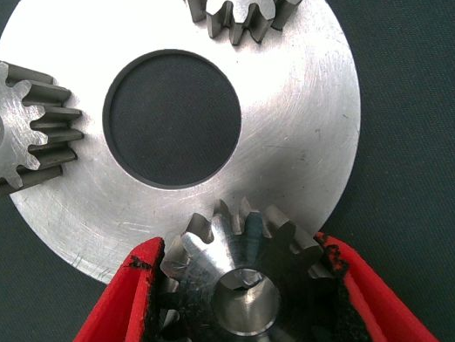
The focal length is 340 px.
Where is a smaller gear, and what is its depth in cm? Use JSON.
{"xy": [247, 277], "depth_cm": 8.6}
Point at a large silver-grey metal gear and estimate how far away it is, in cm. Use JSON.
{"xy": [0, 132], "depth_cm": 10.0}
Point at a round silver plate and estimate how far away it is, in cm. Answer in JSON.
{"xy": [100, 10], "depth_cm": 11.9}
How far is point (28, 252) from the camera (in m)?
0.137
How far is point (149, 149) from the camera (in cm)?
13.1
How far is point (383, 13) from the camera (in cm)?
12.5
